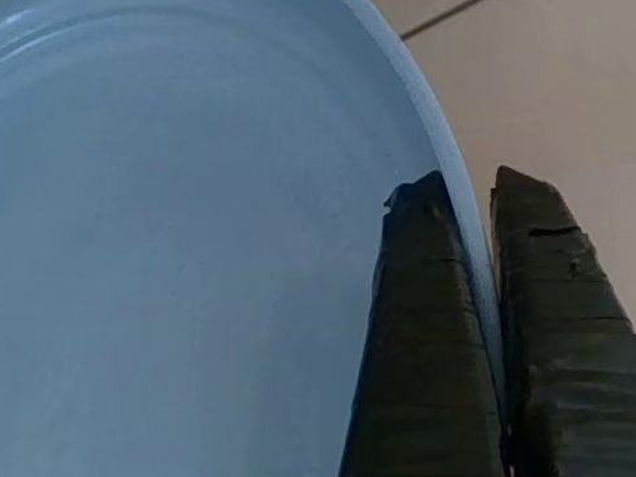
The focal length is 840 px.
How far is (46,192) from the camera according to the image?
0.212 m

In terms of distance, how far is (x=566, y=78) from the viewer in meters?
0.328

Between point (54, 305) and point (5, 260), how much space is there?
1.9 centimetres

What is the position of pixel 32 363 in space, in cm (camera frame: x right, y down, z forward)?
(-7.0, 3.1, 21.5)

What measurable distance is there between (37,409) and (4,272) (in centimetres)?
3.6

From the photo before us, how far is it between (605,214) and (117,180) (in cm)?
20.6

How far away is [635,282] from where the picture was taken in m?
0.323

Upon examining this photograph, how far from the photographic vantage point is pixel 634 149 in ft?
1.030

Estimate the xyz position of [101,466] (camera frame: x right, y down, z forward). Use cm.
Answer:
(-4.9, 5.2, 19.9)

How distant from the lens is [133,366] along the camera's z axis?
19.8 centimetres

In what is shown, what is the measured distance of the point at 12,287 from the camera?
0.219 metres

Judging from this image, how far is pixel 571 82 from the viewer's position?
12.90 inches

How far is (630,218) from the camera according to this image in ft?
1.051
